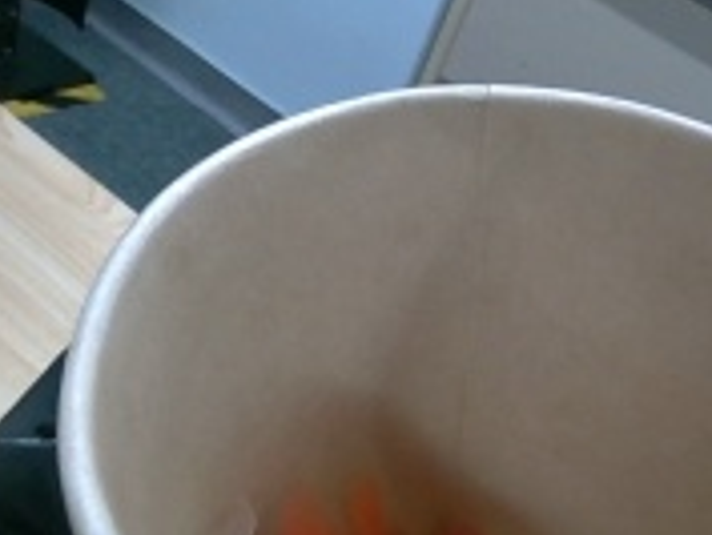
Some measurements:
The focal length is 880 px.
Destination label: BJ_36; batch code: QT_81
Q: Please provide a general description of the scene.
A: The view looks into a large, round container with a plain beige interior and a pale rim, with blurred orange shapes near the bottom of the image. Behind it are a pale wood-grain surface, a dark floor and light-coloured flat panels. A strip of yellow and black markings is visible towards the upper left.
Q: Checking: how far is pixel [323, 528] from the tapered paper cup seen at [528, 416]? Measure in millimeters.
A: 32 mm or so.
Q: Estimate the camera's range to pixel [504, 78]. Measure in millimeters.
A: The camera is 1496 mm from pixel [504, 78].
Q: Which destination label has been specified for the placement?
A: The specified destination label is BJ_36.
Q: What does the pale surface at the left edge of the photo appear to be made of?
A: Light-coloured wood or a wood-effect material.
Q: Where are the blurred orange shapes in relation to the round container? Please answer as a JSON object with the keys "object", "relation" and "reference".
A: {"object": "blurred orange shapes", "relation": "in", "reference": "round container"}
